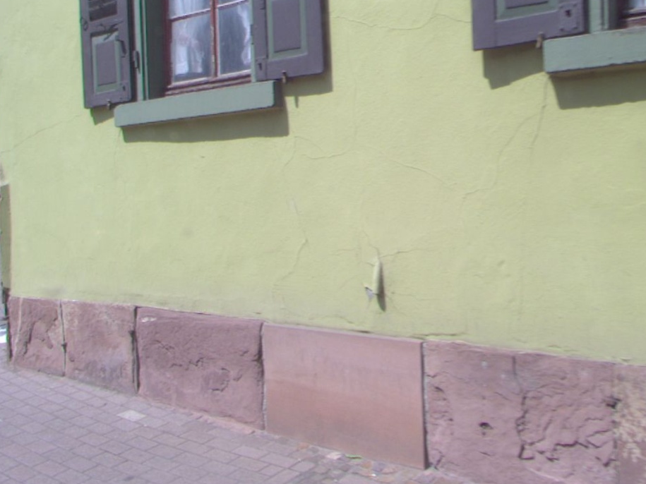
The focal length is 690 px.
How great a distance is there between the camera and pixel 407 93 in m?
3.17

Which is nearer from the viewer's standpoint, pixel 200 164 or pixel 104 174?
pixel 200 164

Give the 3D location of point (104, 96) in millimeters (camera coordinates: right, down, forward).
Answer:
(-1389, -903, 4570)

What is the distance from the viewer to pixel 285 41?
359 cm

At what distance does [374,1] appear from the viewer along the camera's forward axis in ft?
10.7

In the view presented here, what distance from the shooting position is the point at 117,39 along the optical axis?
4.45 m

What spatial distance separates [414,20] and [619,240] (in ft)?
4.34

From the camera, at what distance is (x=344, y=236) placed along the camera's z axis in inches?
139

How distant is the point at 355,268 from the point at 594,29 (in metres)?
1.57

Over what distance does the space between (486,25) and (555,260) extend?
3.24 ft

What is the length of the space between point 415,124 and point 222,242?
1.46 meters

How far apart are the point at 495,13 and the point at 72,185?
3.32 metres

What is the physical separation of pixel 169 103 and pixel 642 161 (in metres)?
2.72

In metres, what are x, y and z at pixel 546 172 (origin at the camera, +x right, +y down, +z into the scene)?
(0.93, -0.28, 2.79)

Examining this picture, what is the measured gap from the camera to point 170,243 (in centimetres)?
437

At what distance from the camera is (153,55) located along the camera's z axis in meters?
4.42

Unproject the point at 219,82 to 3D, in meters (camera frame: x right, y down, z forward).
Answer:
(-0.61, -0.93, 4.22)

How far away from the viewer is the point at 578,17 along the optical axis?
2576 mm

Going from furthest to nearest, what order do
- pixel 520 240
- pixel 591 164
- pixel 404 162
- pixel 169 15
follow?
pixel 169 15 > pixel 404 162 > pixel 520 240 > pixel 591 164

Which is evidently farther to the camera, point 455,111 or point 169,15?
point 169,15

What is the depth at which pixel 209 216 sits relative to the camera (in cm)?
415

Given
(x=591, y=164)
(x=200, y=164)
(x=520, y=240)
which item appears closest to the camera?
(x=591, y=164)

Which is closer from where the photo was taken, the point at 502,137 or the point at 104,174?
the point at 502,137
